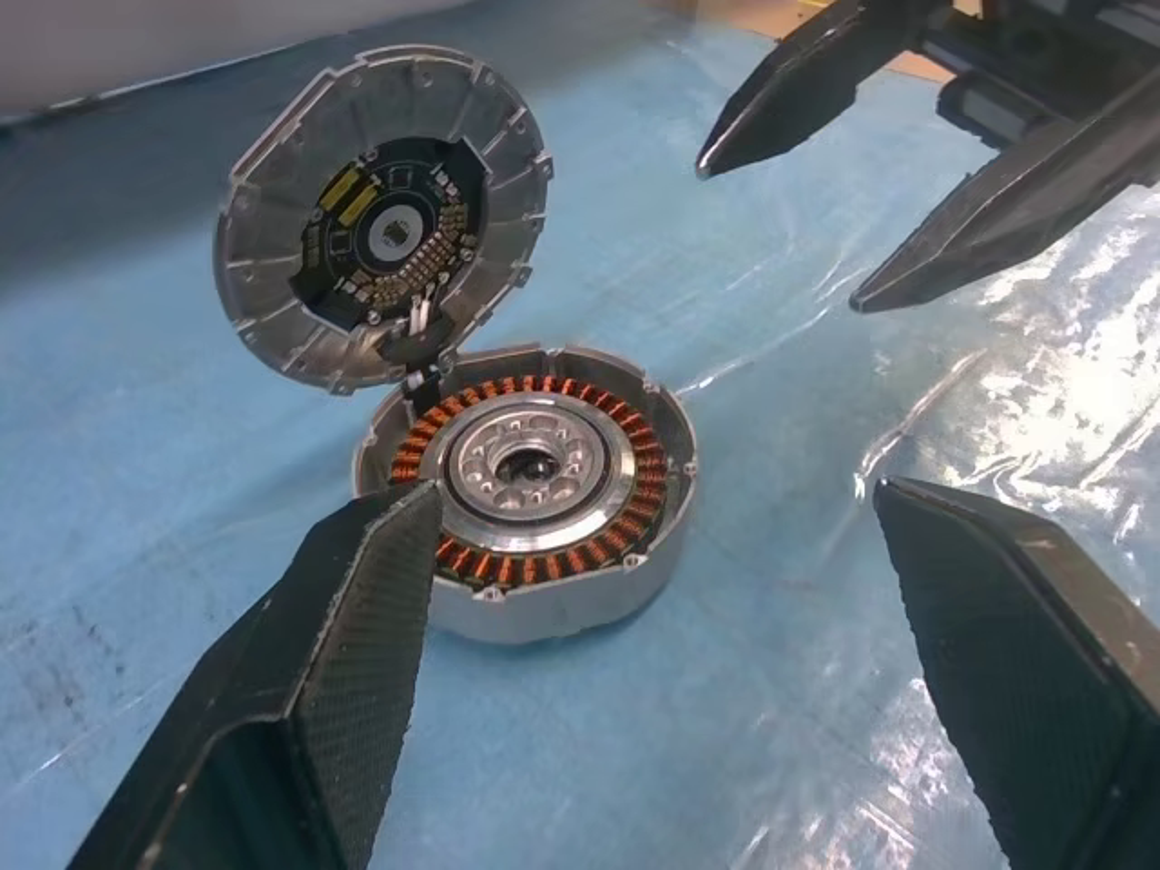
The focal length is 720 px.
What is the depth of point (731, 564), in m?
0.213
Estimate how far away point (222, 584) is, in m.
0.212
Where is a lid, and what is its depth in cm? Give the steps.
Pixel: (381, 222)
Edge pixels: (256, 355), (508, 84)
Size in pixels = sqrt((508 - 256)^2 + (355 - 84)^2) = 370 px
Real size ≈ 9.0 cm
Depth = focal length * real size / size in pixels = 720 * 9.0 / 370 = 17.5 cm
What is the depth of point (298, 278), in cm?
17.1
